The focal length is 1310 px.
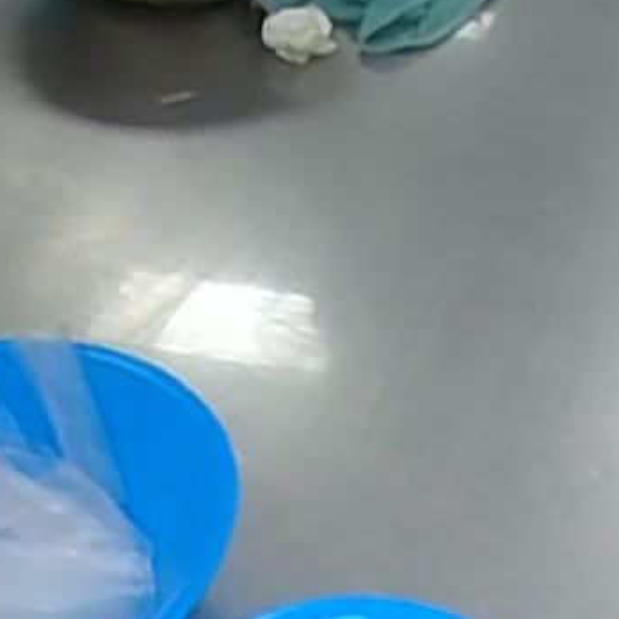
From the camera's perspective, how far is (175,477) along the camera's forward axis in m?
0.60

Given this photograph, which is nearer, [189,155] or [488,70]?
[189,155]

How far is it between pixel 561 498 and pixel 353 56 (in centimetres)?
43.6

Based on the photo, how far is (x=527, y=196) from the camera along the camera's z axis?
847 millimetres

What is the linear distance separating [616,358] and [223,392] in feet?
0.72

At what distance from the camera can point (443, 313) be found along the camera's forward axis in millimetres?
756

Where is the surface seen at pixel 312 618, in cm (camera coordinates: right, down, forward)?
(0.1, 12.6, 53.4)

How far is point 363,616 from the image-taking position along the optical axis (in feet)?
1.74

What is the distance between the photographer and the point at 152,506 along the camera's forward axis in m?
0.60

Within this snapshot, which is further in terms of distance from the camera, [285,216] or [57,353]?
[285,216]

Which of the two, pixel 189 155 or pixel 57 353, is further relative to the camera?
pixel 189 155

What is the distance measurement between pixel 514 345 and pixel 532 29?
0.37 metres

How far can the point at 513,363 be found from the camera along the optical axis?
0.73 m

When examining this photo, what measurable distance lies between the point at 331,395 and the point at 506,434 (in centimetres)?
9.6

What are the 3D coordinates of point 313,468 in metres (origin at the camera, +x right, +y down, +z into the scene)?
(0.002, 0.081, 0.669)

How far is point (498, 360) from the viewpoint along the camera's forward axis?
73.3 centimetres

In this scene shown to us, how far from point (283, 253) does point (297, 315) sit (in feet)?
0.16

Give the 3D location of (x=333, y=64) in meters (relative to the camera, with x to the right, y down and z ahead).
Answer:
(0.019, -0.175, 0.966)

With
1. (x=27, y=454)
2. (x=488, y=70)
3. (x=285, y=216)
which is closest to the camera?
(x=27, y=454)

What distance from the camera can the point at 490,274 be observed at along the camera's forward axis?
78.0 centimetres

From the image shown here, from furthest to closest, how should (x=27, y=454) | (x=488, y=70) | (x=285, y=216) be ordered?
(x=488, y=70)
(x=285, y=216)
(x=27, y=454)

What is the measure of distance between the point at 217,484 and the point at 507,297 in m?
0.25

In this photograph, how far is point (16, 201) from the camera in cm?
86.5
